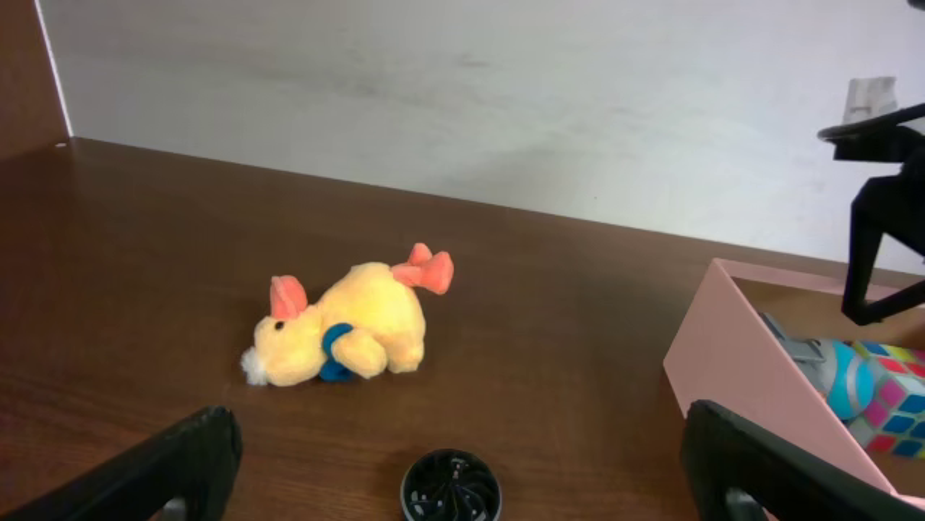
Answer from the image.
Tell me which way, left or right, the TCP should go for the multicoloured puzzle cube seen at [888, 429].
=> That's right.
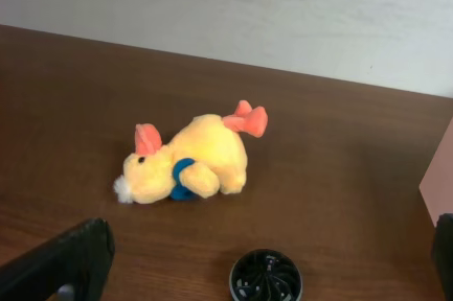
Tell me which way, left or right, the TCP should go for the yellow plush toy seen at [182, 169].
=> That's left.
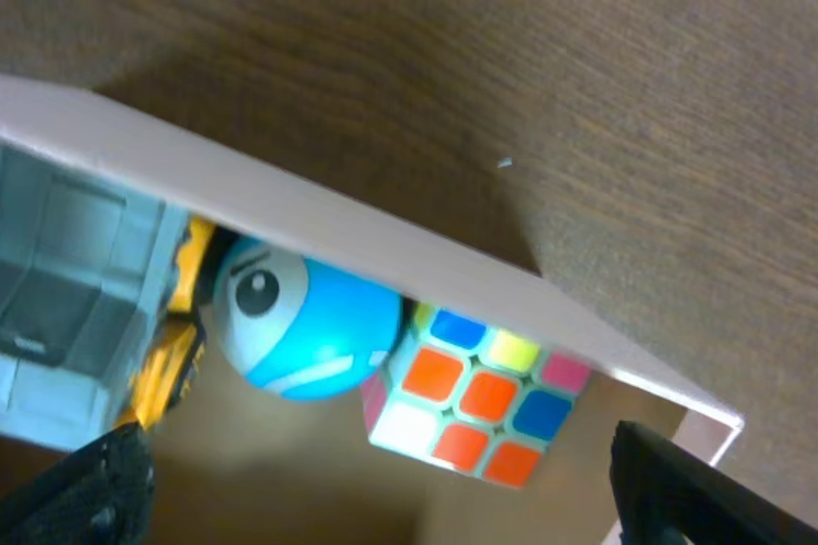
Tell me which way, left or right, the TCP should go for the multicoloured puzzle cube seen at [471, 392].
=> That's right.
